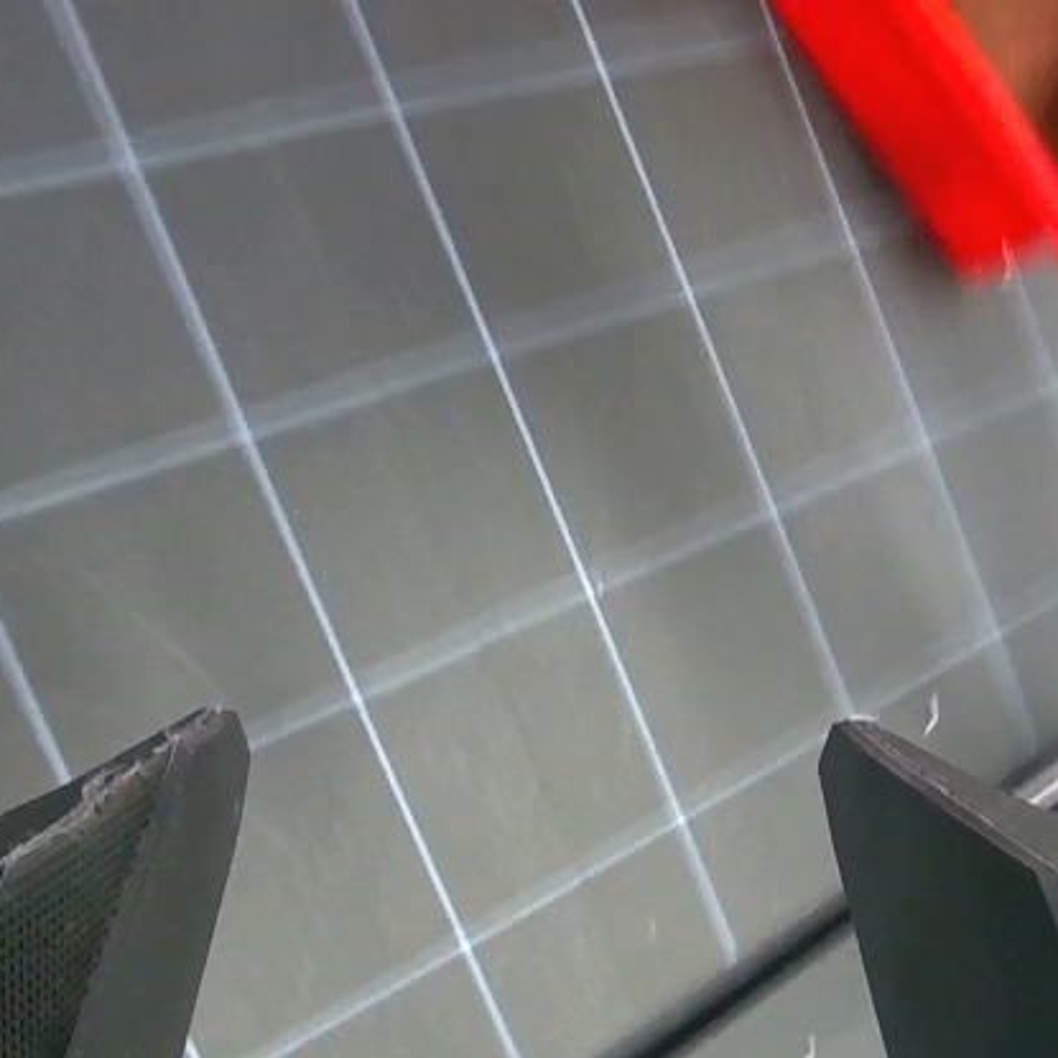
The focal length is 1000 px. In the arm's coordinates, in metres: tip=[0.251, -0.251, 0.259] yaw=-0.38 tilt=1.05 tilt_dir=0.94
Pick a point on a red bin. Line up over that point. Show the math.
Red bin: pixel (929, 103)
Spot straight below the gripper: (279, 741)
Offset right in the picture ≈ 0.275 m
Offset up in the picture ≈ 0.292 m
Picture right, in the arm's axes = (cos(yaw), sin(yaw)) = (cos(-0.38), sin(-0.38)) = (0.929, -0.371)
Picture up, in the arm's axes = (-sin(yaw), cos(yaw)) = (0.371, 0.929)
Move = offset right × picture right + offset up × picture up = 0.275 × (0.929, -0.371) + 0.292 × (0.371, 0.929) = (0.364, 0.169) m
Target = tip + move = (0.251, -0.251) + (0.364, 0.169) = (0.615, -0.082) m
Length of the move = √(0.364² + 0.169²) = 0.401 m
Lined up before moving (within 0.02 m)? 0.401 ≥ 0.02, so no
